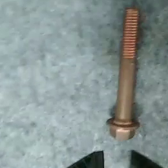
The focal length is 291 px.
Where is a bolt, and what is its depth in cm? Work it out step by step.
Pixel: (126, 78)
Edge pixels: (122, 140), (124, 16)
Size in pixels = sqrt((124 - 122)^2 + (140 - 16)^2) = 124 px
Actual size ≈ 7.2 cm
Depth = focal length * actual size / size in pixels = 291 * 7.2 / 124 = 16.9 cm
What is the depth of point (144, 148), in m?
0.195
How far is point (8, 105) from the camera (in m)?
0.183
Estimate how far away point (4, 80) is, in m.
0.177
